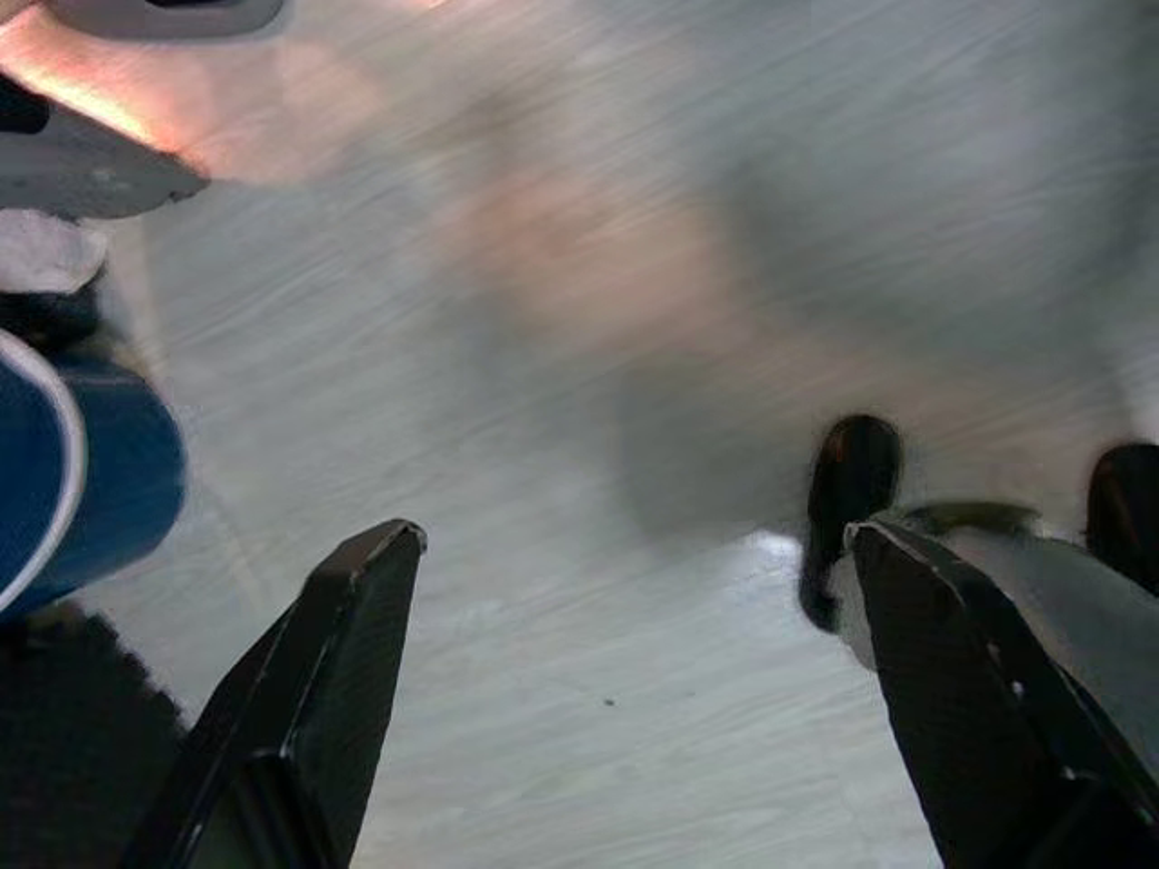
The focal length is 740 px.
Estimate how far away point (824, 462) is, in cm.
63.6
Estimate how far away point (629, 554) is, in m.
0.678
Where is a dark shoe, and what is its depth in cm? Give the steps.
Pixel: (859, 460)
Opposite edges: (815, 624), (871, 416)
Span in pixels = √((871 - 815)² + (624 - 416)²) = 215 px
Real span ≈ 19.4 cm
Depth = focal length · real span / span in pixels = 740 · 19.4 / 215 = 66.8 cm
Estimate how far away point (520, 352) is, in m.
0.668
